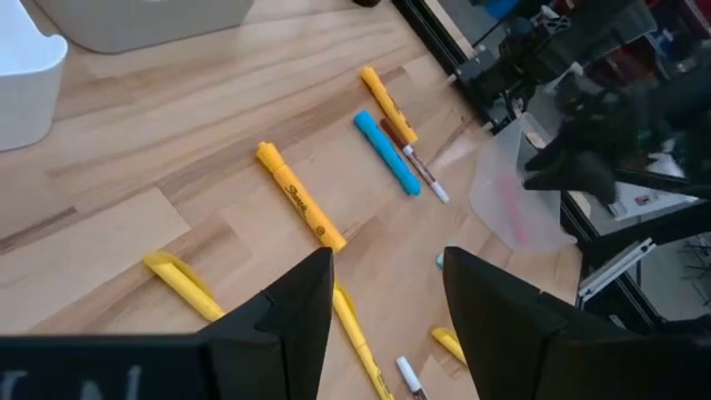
my fingertips and the yellow marker at (x=327, y=232): how far apart? -> 0.222 meters.
How far would my fingertips travel in a straight line to get to the yellow highlighter at (x=344, y=307)? -> 0.215 meters.
